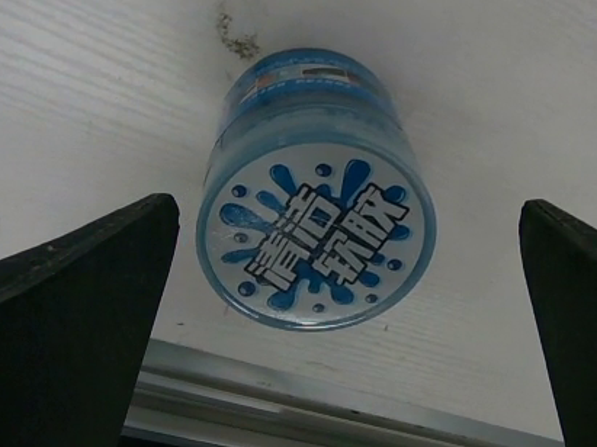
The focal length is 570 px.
- tool tip to the small round jar located at (315, 228), distance please
Report lengths in centimeters. Just the number.
= 1
